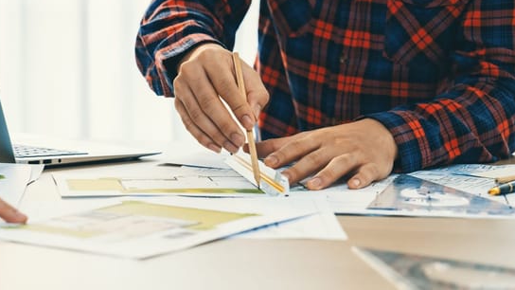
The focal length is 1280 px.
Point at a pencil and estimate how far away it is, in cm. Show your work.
Pixel: (248, 131)
Edge pixels: (235, 52), (258, 187)
Apparent size = sqrt((258 - 235)^2 + (187 - 52)^2) = 137 px
Actual size: about 14.1 cm
Depth = focal length * actual size / apparent size = 1280 * 14.1 / 137 = 131.7 cm
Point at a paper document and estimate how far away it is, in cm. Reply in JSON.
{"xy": [140, 226], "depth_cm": 110.1}
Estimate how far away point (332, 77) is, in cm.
183.3
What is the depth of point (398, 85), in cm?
180.4
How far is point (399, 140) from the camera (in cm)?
145.8
